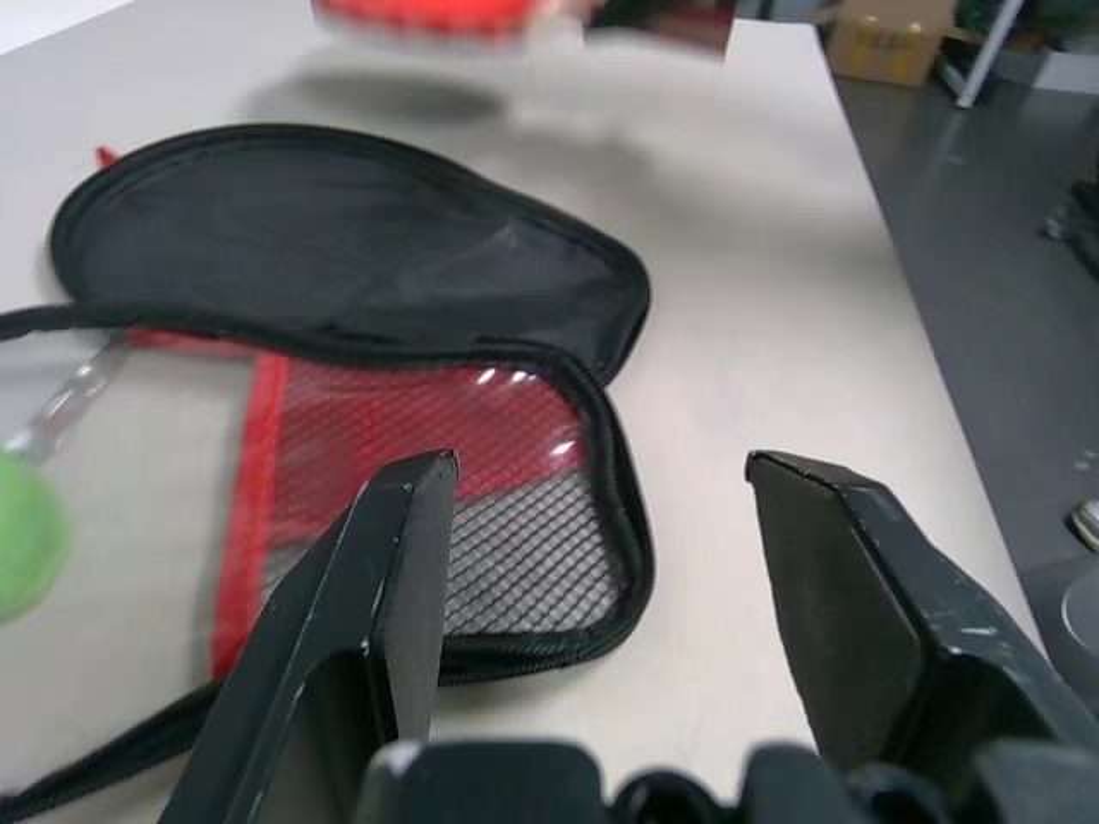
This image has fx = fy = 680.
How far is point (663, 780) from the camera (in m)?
0.057
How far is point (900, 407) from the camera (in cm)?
25.5
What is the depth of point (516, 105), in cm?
43.2
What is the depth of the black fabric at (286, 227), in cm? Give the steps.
Actual size ≈ 26.5 cm
Edge pixels: (73, 194), (648, 283)
Size in the image = √((648 − 73)² + (283 − 194)²) = 582 px
Depth = focal length × actual size / size in the image = 680 × 26.5 / 582 = 31.0 cm
